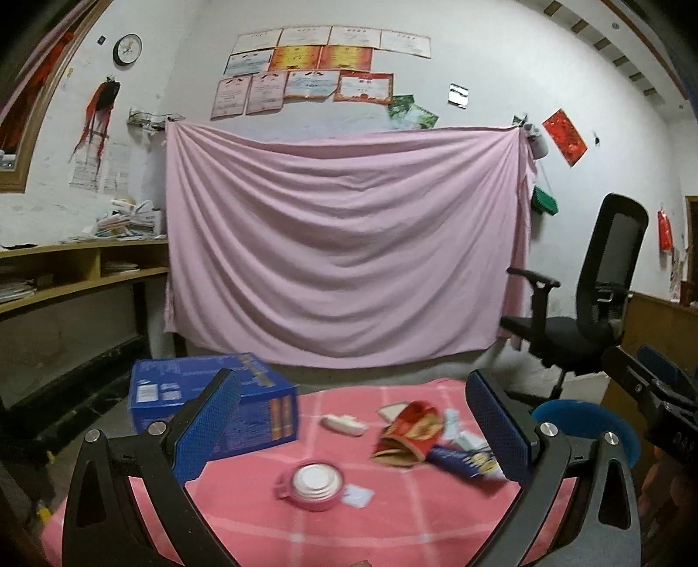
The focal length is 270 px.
Operator: Work out how far the spot at column 316, row 210 is from the camera's viewpoint. (in inches) Format: JSON
Robot: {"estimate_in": 40.9}
Operator: What distance separates the spot at column 258, row 499 from the camera in inches? Format: JSON
Robot: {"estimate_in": 6.9}
Operator: depth of the spot at column 388, row 418
(in inches) Format: JSON
Robot: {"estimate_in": 13.5}
Operator: Camera-to-spot at column 466, row 343 range in inches? Format: JSON
Robot: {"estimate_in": 46.6}
Operator: What distance is the spot at column 374, row 395 from the camera at in inches? Format: JSON
Robot: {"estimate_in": 15.9}
Operator: Depth to the spot at column 440, row 160, please. (in inches) Format: JSON
Robot: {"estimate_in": 40.5}
Operator: Please tell me the depth of the spot at column 407, row 76 as seen from the camera. (in inches) Format: JSON
Robot: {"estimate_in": 38.7}
